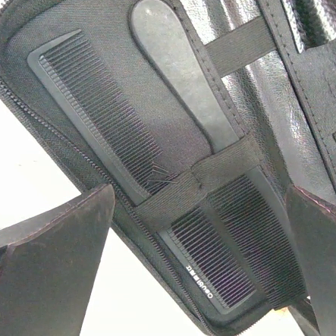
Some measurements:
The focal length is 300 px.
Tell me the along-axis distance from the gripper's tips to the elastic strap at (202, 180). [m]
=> Around 0.011 m.
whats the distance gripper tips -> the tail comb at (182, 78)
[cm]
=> Around 5.7 cm.
